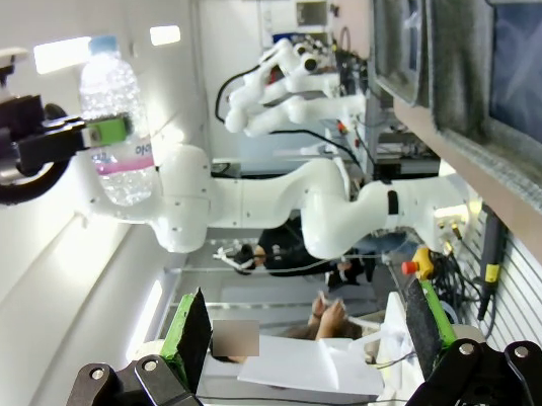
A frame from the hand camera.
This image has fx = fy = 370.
(1) Checking: how far is point <208, 188> from my camera right now, in m? Tell me briefly.
Solution: The estimated depth of point <208, 188> from the camera is 0.78m.
(2) Point <139, 33> vs point <254, 186>: is the first one farther from the camera? (yes/no)
Solution: Yes
(3) Depth of point <128, 301> from the viewer, in m? Tell me briefly.
Solution: The camera sees point <128, 301> at a depth of 2.93m.
(4) Is point <231, 31> further back in the scene than point <79, 141>? (yes/no)
Solution: Yes
(5) How far into the scene is point <220, 2>, counting from the camera, in m? Tell me briefly.
Solution: Point <220, 2> lies at roughly 5.34m from the camera.
